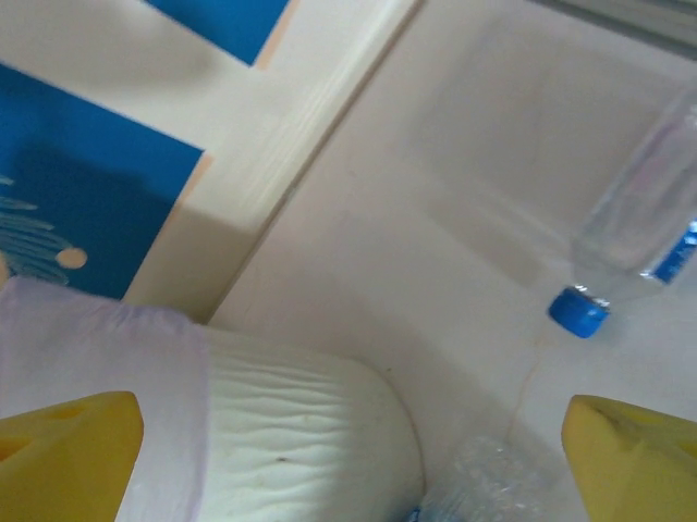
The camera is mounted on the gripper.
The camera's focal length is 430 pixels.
Find a blue-capped bottle. Give the pixel, then the depth in metres.
=> (643,228), 0.28 m
how far away is the surface at (526,450) from the camera in this shot
Use metres. Round it.
=> The estimated depth of the surface at (526,450) from the camera is 0.30 m.
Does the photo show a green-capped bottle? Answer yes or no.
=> No.
Estimate the real-world distance between the surface at (465,135) and the surface at (425,397). Use metres. Round it.
=> A straight line from the surface at (465,135) to the surface at (425,397) would be 0.25 m long.
